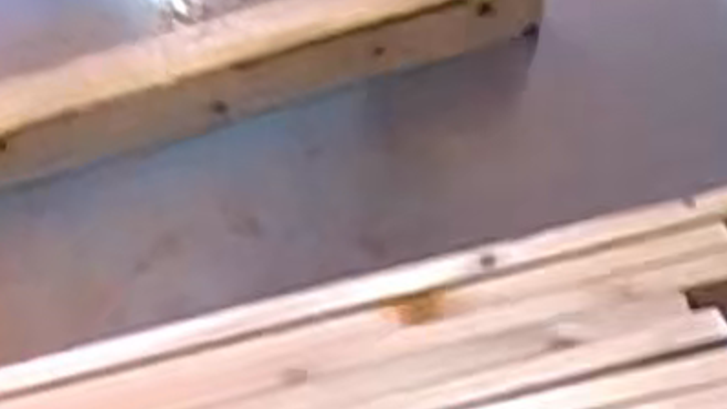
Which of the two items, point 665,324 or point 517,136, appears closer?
point 665,324

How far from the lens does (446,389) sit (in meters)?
0.565

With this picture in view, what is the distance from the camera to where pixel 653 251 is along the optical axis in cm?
60.3

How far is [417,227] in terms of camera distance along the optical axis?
2.289 ft

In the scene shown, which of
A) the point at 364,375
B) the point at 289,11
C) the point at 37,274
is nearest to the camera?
the point at 364,375

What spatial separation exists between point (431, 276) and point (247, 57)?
18.6cm

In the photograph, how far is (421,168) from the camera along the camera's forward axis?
28.32 inches

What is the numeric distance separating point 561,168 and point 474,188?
4.8 cm

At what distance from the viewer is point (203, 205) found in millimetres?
693

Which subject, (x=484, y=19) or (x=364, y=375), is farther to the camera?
(x=484, y=19)

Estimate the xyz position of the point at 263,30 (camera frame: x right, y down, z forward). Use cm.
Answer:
(-5.6, -9.7, 74.6)

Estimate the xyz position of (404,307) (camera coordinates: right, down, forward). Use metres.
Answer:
(0.018, 0.045, 0.595)

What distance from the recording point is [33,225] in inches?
27.15

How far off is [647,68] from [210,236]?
0.846ft

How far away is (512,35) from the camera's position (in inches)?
28.94

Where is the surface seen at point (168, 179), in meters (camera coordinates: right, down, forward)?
(-0.102, -0.013, 0.702)

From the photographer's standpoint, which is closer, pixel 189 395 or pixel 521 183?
pixel 189 395

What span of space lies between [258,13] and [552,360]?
294mm

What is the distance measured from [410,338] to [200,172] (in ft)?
0.579

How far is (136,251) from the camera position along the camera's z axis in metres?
0.672

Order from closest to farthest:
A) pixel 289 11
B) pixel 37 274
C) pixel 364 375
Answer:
pixel 364 375, pixel 37 274, pixel 289 11

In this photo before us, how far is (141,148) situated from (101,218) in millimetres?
48

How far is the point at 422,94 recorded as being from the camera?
2.404 feet
